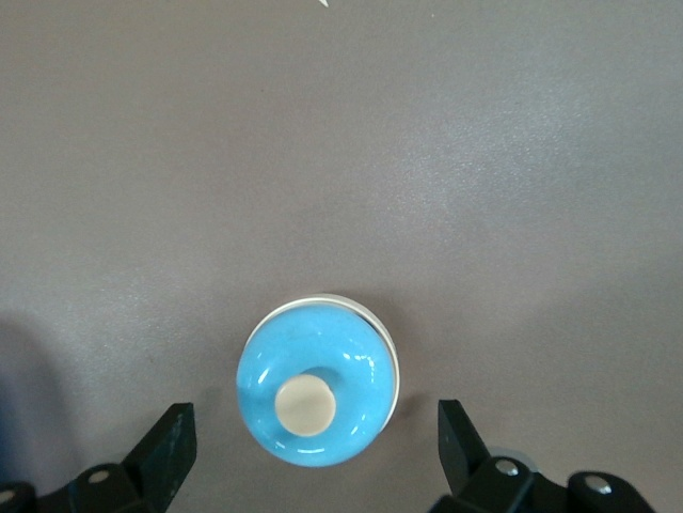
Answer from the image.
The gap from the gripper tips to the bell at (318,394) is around 3.1 cm.
